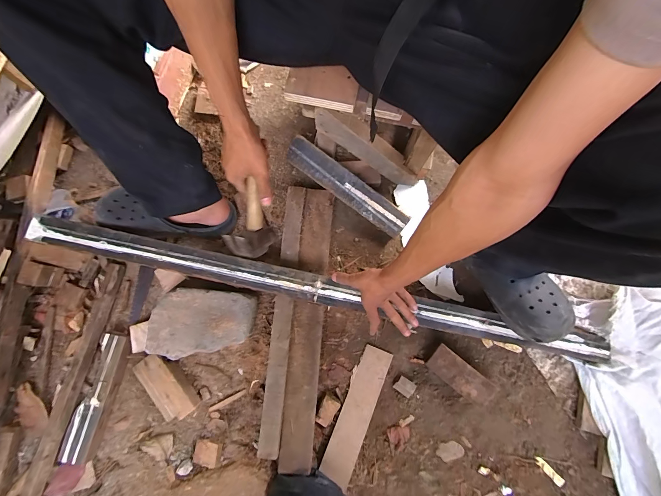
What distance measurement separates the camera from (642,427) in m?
0.520

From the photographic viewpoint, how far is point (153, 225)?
60.8 cm

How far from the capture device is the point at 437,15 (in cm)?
28.3

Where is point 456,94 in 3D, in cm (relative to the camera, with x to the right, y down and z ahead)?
(12.9, -15.8, 30.3)

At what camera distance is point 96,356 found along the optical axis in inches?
24.42

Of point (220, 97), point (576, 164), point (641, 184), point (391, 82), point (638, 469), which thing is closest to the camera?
point (641, 184)

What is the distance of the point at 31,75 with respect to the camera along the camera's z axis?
41.5 cm

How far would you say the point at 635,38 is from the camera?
16.0 cm

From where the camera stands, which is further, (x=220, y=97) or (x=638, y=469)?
(x=638, y=469)

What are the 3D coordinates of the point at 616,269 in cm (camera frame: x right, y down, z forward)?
(28.5, 2.2, 29.3)

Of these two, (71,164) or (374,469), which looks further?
(71,164)

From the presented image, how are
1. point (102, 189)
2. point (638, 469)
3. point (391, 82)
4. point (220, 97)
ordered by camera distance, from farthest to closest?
point (102, 189), point (638, 469), point (220, 97), point (391, 82)

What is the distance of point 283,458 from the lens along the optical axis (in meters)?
0.555

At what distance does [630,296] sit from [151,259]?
36.40 inches

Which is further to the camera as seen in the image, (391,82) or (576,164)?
(391,82)

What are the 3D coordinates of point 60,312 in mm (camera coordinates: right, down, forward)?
(-592, 142, 645)

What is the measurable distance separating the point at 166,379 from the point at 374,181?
595 mm

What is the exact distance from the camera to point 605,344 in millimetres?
558

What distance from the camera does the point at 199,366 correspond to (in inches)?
24.73

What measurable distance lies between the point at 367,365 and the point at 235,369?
279 millimetres

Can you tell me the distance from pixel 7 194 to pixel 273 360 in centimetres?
74.0

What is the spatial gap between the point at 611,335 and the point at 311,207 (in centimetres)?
63.3

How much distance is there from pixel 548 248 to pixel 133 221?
0.721 metres
